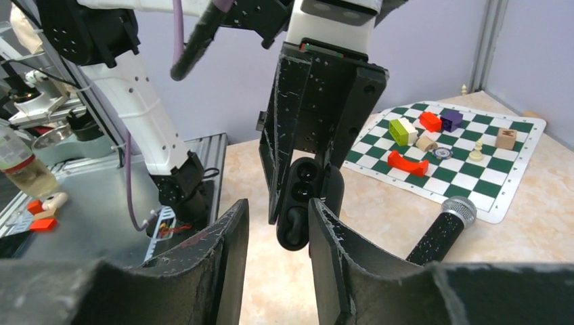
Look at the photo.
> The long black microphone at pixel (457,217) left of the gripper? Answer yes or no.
no
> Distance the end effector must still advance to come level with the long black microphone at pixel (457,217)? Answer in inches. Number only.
5.7
